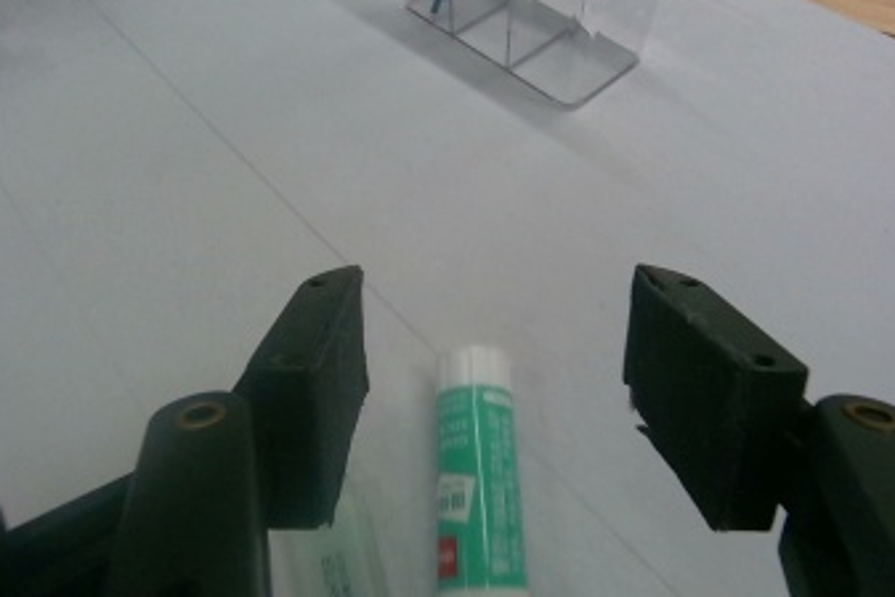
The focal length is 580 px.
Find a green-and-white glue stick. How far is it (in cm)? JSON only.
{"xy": [482, 571], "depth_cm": 15.2}
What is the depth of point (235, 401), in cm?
6.9
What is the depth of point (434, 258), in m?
0.24
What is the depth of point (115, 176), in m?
0.27
